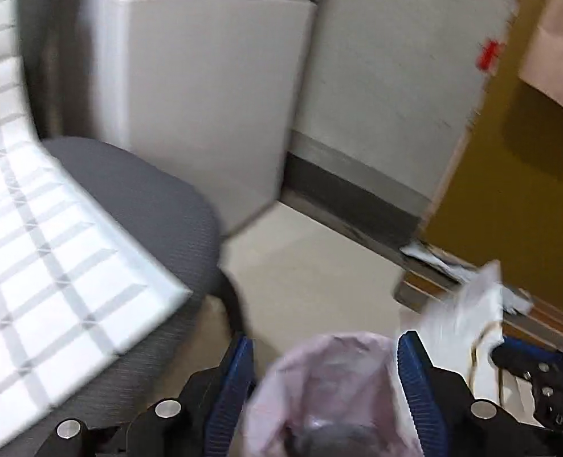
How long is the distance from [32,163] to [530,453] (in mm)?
416

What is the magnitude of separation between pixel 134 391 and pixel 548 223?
0.864 metres

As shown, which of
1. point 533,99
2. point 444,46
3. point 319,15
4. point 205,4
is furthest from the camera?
point 319,15

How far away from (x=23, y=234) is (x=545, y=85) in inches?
29.16

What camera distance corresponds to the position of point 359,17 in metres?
0.740

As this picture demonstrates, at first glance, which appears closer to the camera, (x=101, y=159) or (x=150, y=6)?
(x=101, y=159)

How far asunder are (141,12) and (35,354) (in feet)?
1.458

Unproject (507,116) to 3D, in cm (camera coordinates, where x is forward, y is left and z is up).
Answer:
(60.4, -46.6, 24.7)

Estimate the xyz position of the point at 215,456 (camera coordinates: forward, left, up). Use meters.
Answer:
(0.071, 0.018, -0.054)

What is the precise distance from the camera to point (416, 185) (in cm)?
88.5

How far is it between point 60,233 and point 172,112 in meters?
0.389

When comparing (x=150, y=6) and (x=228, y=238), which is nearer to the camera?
(x=150, y=6)

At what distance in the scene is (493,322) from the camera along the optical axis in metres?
0.216

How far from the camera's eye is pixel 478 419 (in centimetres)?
6.2

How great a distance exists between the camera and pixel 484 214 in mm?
742

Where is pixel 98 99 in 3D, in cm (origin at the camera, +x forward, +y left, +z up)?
(50.3, 31.0, 21.7)

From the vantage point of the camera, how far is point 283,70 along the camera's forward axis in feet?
2.480

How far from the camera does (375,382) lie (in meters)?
0.453

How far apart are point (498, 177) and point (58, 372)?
2.717 ft

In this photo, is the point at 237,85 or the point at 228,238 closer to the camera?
the point at 237,85

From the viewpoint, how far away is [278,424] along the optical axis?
1.052ft

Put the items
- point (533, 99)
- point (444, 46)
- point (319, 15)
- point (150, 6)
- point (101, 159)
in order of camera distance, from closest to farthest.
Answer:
1. point (101, 159)
2. point (150, 6)
3. point (533, 99)
4. point (444, 46)
5. point (319, 15)

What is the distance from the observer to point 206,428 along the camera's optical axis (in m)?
0.072
